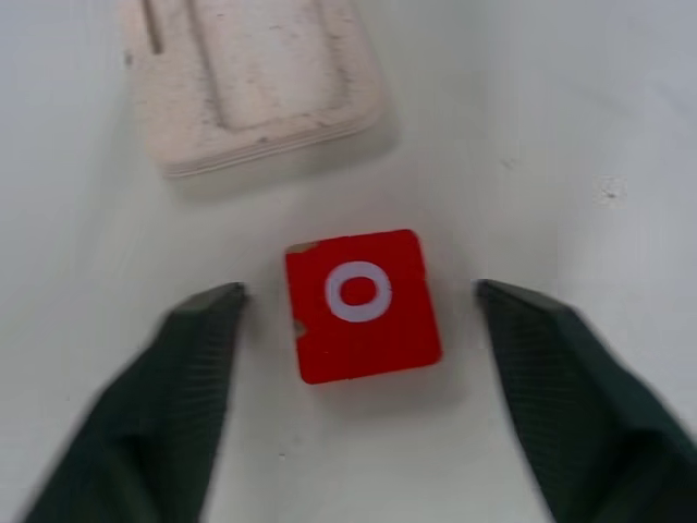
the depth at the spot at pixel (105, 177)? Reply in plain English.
Depth: 11.1 centimetres.
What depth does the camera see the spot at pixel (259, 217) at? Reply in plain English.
11.0 centimetres, roughly.
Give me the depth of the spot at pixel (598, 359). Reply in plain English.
Its depth is about 6.7 centimetres.
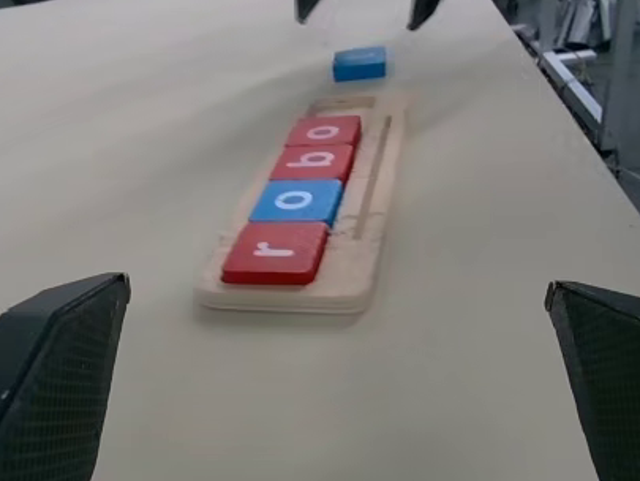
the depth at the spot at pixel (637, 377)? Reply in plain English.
Depth: 7.8 centimetres.
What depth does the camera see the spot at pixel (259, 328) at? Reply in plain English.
19.1 centimetres, roughly.
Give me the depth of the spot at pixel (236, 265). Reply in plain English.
Its depth is about 19.7 centimetres.
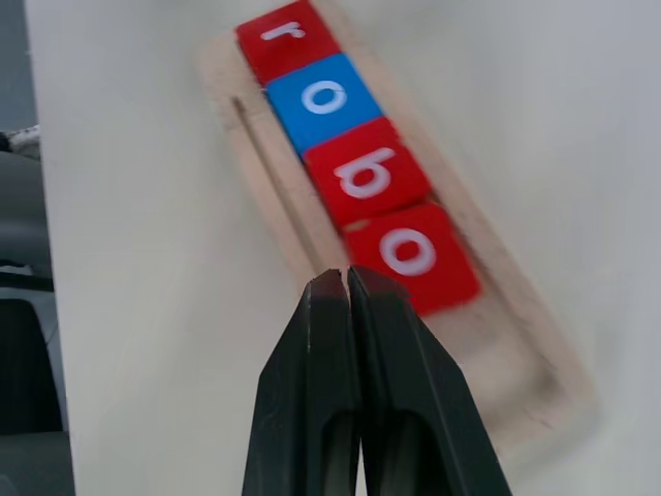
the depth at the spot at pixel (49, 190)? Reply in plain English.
Depth: 17.4 centimetres.
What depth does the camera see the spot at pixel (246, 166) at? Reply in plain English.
14.3 centimetres, roughly.
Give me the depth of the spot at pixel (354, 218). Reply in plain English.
Its depth is about 12.3 centimetres.
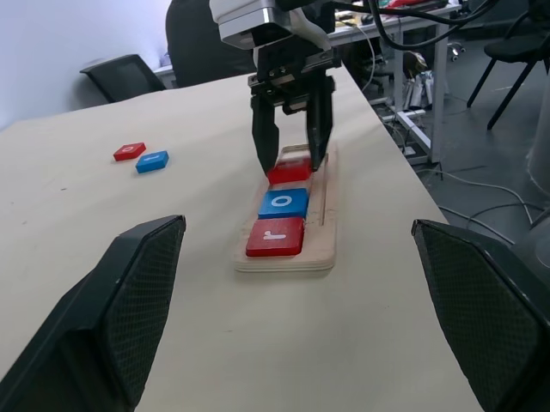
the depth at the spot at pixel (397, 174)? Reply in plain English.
Depth: 24.9 centimetres.
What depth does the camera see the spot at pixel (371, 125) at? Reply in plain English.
34.3 centimetres, roughly.
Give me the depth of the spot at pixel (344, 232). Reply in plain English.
Its depth is about 20.5 centimetres.
